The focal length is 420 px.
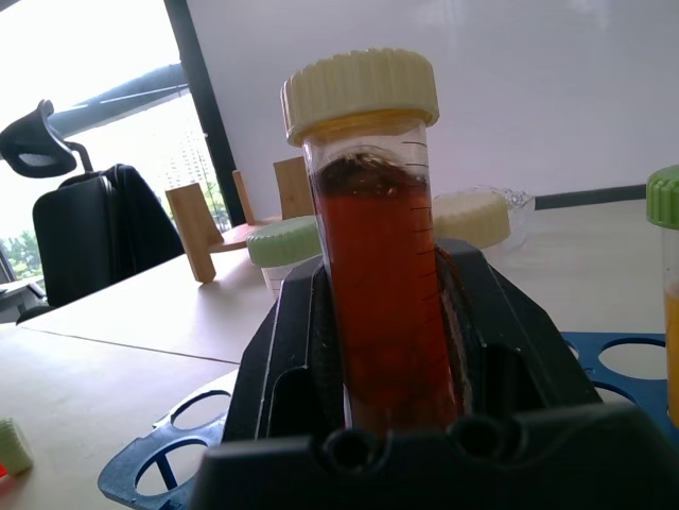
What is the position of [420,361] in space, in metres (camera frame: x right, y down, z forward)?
(0.018, 0.022, 0.084)

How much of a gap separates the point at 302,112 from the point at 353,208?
0.020m

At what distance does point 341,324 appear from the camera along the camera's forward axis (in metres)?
0.086

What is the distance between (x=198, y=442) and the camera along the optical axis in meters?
0.163

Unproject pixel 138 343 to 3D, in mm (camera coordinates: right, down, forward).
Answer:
(-184, 84, 393)

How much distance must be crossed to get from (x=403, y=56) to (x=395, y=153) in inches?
0.68

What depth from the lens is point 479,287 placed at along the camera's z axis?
75 millimetres

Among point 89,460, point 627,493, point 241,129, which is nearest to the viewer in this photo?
point 627,493

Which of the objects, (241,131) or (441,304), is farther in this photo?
(241,131)

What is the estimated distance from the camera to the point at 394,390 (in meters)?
0.085

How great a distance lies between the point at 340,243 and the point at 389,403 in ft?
0.113

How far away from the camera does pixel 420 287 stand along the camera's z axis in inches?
3.28

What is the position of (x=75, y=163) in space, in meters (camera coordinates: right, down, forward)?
(-0.587, -0.208, 0.945)

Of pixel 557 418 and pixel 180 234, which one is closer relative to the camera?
pixel 557 418

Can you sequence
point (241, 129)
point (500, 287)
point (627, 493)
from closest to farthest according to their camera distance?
point (627, 493) → point (500, 287) → point (241, 129)

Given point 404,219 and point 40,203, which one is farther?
point 40,203

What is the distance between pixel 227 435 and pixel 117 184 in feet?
3.263

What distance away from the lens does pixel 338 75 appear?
74mm

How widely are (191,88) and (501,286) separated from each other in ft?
3.154

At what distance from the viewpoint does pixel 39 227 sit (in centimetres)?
95.7

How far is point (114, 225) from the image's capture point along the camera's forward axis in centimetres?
91.8

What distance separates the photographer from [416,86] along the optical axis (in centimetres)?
7.7

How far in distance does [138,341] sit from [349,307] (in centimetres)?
37.2
